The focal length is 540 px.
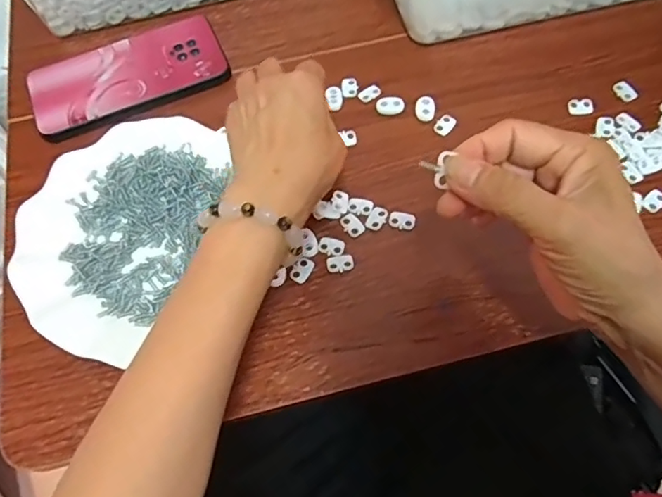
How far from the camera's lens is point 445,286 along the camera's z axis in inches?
15.00

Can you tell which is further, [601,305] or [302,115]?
[302,115]

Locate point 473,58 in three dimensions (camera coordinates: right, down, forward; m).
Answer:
(0.123, -0.164, 0.466)

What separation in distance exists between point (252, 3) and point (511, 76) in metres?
0.252

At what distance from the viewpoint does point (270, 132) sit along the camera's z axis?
12.98 inches

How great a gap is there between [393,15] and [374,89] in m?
0.090

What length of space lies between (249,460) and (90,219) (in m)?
0.244

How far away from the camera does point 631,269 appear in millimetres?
250

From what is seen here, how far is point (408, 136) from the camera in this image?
0.434 metres

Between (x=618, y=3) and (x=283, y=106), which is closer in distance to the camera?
(x=283, y=106)

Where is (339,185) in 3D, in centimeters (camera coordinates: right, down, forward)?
(0.6, -4.8, 41.5)

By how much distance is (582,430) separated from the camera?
513 mm

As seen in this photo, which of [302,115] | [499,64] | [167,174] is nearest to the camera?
[302,115]

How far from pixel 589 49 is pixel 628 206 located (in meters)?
0.267

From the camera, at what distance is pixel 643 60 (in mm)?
445

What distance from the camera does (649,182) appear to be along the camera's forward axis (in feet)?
1.326

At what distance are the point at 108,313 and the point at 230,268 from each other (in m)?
0.133

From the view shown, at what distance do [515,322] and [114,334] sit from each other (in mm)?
266

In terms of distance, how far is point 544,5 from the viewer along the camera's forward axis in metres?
0.469

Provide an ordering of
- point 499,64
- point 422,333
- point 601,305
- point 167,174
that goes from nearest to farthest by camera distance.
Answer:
1. point 601,305
2. point 422,333
3. point 167,174
4. point 499,64

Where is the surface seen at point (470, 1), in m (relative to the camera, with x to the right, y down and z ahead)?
(0.121, -0.214, 0.469)

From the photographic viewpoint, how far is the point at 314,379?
0.356 meters

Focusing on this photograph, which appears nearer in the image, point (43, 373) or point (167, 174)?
point (43, 373)
